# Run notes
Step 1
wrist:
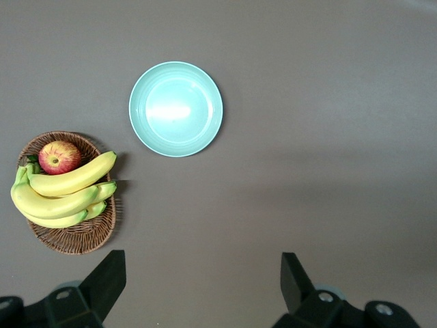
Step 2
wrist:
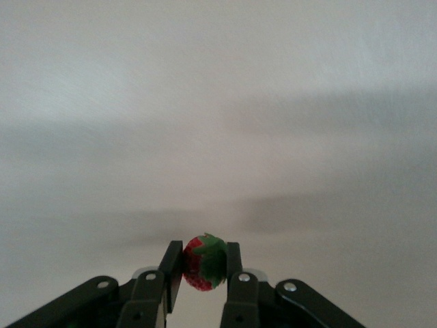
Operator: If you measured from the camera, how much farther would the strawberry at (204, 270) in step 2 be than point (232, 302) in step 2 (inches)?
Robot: 2.1 inches.
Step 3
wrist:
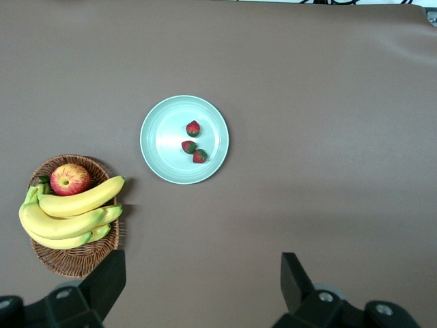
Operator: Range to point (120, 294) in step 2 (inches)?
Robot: 4.4 inches.
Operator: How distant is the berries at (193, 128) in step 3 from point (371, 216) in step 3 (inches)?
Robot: 18.1 inches.
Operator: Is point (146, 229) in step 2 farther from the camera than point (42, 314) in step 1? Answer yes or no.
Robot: Yes.
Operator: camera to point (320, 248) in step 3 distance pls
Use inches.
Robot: 24.4 inches.
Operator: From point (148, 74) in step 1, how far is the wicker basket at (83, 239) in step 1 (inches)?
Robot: 15.9 inches.
